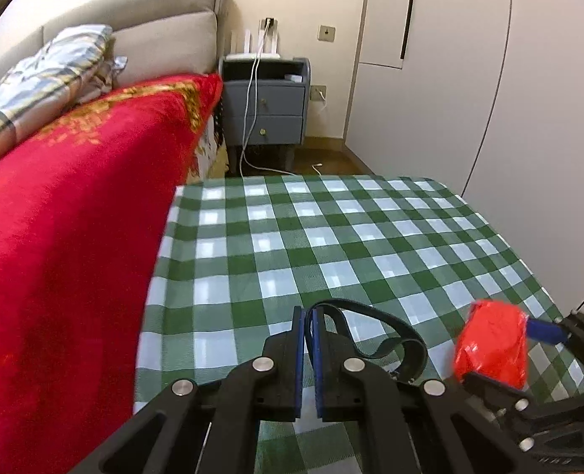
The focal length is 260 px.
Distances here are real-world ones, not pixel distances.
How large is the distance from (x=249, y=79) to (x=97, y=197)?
2.958 ft

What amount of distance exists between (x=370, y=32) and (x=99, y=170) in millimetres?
1281

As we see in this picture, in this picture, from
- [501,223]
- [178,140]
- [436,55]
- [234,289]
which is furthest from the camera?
[436,55]

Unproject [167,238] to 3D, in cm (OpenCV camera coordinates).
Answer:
(-13.5, 0.0, 25.8)

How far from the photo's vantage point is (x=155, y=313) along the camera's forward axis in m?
0.187

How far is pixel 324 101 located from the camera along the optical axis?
124.8 cm

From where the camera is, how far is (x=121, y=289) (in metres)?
0.169

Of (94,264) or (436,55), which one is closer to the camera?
(94,264)

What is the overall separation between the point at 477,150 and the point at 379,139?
547 mm

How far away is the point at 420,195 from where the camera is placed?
15.35 inches

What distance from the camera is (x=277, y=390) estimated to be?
0.226ft

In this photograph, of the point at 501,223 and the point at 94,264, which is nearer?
the point at 94,264

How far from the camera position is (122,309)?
0.161 metres

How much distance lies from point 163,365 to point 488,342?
0.229 metres

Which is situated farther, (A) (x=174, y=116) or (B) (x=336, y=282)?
(A) (x=174, y=116)

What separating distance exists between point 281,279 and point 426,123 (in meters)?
0.771

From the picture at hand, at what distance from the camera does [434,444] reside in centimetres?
4.1

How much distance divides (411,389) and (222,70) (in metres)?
1.040

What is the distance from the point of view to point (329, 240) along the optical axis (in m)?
0.282

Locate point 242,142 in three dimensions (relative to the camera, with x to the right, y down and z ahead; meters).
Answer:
(-0.197, -0.371, 0.954)

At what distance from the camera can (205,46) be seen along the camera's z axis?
28.96 inches

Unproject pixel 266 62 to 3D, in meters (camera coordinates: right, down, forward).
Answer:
(-0.112, -0.699, 0.856)

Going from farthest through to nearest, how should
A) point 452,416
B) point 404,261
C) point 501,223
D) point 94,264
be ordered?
point 501,223, point 404,261, point 94,264, point 452,416
